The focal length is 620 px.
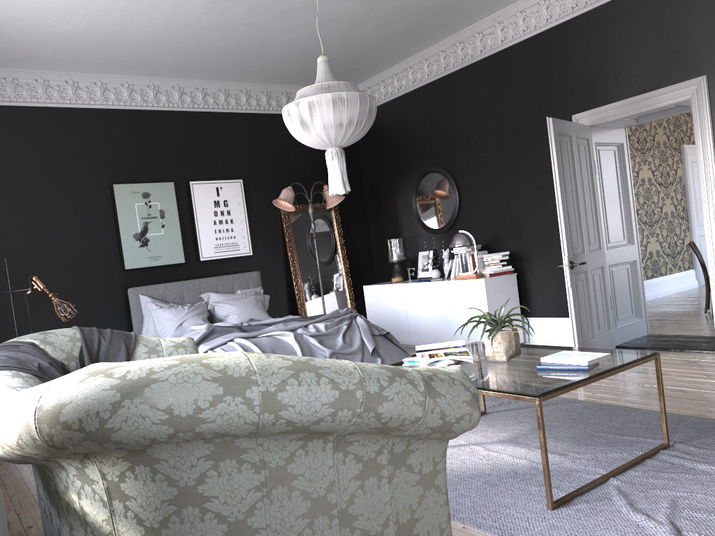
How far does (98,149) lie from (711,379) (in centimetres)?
694

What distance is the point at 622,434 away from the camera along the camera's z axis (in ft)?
12.8

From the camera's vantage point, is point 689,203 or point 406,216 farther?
point 689,203

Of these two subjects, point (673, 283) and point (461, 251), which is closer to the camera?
point (461, 251)

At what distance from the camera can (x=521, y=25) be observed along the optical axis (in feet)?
22.8

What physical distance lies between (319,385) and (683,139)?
11.4 metres

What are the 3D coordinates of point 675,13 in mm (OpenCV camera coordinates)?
(2910, -2442, 5664)

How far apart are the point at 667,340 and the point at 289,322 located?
3969 mm

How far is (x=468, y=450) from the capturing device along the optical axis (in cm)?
396

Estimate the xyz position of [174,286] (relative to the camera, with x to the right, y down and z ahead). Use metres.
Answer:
(-2.32, 0.08, 7.84)

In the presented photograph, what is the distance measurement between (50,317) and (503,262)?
17.5ft

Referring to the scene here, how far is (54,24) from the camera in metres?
5.95

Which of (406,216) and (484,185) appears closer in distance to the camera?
(484,185)

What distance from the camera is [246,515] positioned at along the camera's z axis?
1.72 m

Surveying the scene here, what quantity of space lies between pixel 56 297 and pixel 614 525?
578 centimetres

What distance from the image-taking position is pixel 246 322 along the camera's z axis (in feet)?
22.7

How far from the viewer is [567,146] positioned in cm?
599

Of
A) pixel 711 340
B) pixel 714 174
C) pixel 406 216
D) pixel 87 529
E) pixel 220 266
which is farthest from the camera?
pixel 406 216

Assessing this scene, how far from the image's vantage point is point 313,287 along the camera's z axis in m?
9.05

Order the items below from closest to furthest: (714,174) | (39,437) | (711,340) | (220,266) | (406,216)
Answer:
(39,437)
(714,174)
(711,340)
(220,266)
(406,216)

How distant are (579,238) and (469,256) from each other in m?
1.82

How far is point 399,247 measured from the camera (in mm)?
8989

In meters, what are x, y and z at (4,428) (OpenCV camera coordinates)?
(-0.96, 0.40, 1.69)
